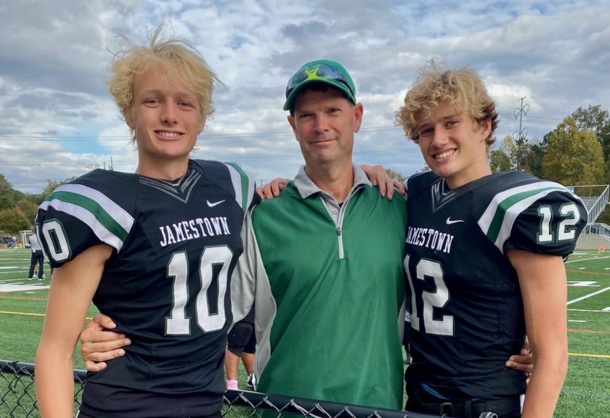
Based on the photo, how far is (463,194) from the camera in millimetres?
2033

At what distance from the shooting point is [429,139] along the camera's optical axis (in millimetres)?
2164

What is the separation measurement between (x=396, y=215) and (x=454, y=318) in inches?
22.5

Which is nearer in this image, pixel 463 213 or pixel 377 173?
pixel 463 213

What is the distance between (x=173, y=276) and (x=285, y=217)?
667mm

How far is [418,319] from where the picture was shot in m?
2.08

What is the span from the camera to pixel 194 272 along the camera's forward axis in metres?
1.84

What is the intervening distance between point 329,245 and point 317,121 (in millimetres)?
566

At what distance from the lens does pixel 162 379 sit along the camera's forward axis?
1.79m

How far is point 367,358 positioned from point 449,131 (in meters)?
0.97

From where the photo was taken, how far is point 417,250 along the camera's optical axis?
6.96 ft

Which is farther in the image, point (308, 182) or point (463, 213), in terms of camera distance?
point (308, 182)

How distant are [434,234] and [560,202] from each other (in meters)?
0.48

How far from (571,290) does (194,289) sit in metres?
13.8

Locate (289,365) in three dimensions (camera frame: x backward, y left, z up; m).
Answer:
(-2.16, 0.06, -0.65)

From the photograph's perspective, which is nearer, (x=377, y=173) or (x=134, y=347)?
(x=134, y=347)

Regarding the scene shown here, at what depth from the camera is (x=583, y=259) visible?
24391 mm

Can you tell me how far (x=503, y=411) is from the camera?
1.84m

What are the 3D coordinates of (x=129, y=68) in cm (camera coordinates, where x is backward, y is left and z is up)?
(-193, 65, 52)

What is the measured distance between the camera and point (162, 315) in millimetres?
1792

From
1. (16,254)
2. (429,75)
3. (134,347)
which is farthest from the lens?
(16,254)

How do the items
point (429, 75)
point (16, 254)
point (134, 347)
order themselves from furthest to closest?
point (16, 254) → point (429, 75) → point (134, 347)

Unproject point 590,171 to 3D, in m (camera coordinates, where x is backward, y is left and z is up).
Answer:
(-39.94, -21.83, 2.85)
